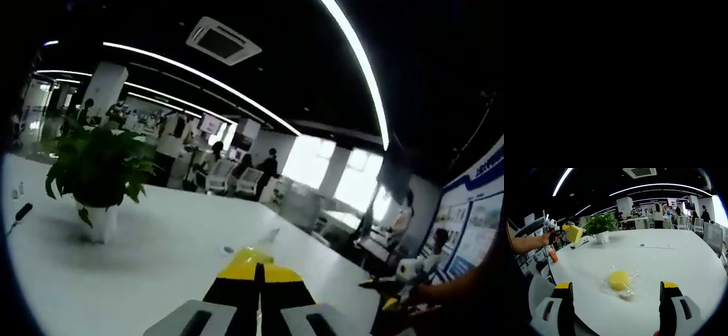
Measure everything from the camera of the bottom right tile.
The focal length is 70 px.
Which is nearer to the camera, would you say: the white table at (x=672, y=262) or the orange cup at (x=553, y=255)? Tell me briefly.
The white table is closer to the camera.
Which is nearer to the camera, would you say: the potted plant at (x=600, y=224) or the round yellow silicone block at (x=619, y=280)? Tell me briefly.
The round yellow silicone block is closer to the camera.
Which is nearer to the camera, would you say: the surface at (x=635, y=203) or the flat square yellow block at (x=575, y=233)? Tell me briefly.
The flat square yellow block at (x=575, y=233) is closer to the camera.
